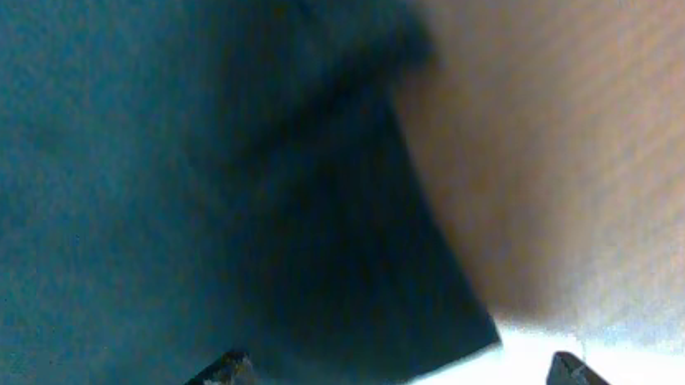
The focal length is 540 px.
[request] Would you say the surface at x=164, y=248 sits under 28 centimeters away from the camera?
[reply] Yes.
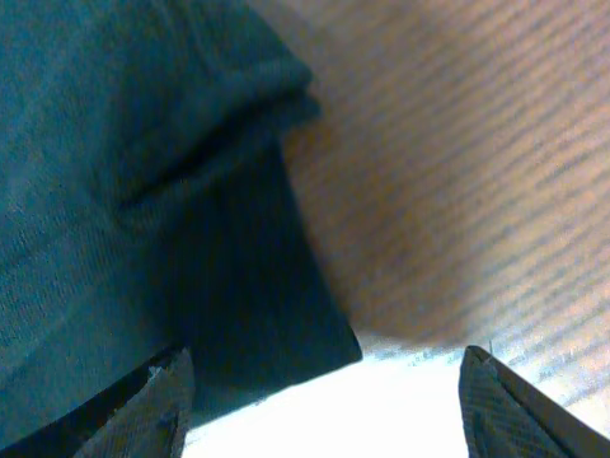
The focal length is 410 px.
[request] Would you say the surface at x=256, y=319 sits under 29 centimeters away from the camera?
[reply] Yes.
